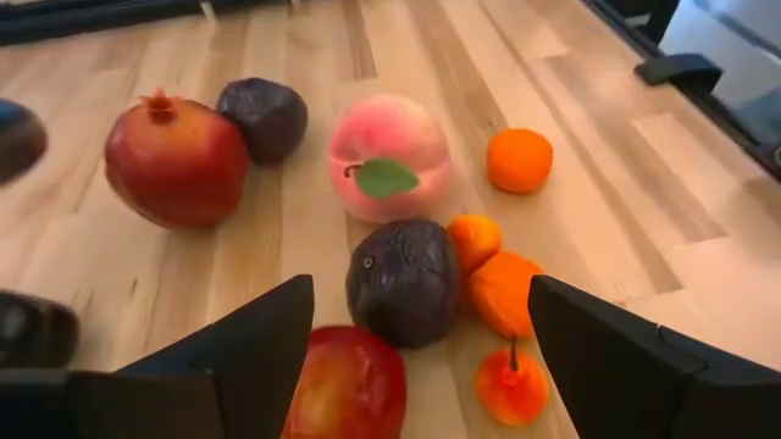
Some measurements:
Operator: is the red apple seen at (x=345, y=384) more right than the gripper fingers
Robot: Nope.
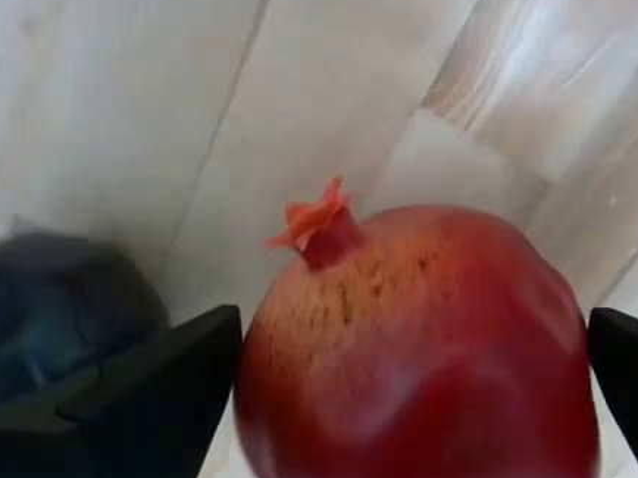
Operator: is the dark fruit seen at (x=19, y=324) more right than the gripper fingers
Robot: Nope.
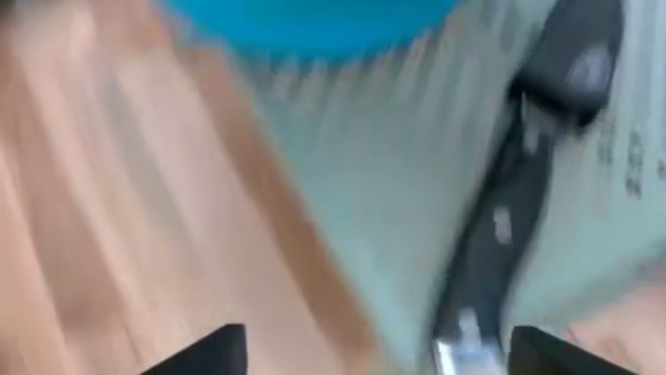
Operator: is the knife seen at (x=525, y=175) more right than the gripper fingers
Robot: Yep.
